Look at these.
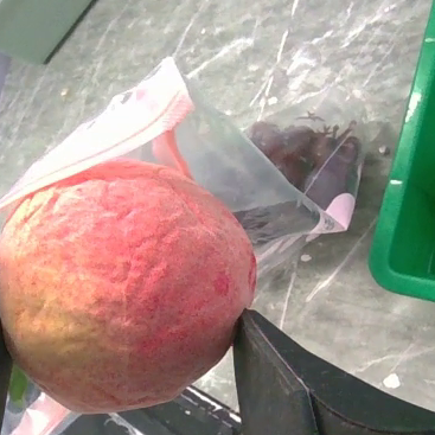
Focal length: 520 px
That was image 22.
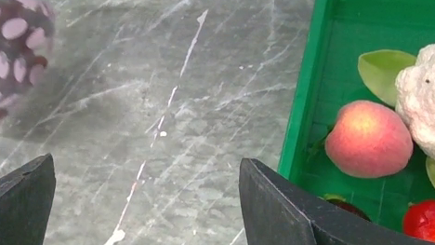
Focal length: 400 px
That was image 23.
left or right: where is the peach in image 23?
Right.

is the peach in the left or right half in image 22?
Left.

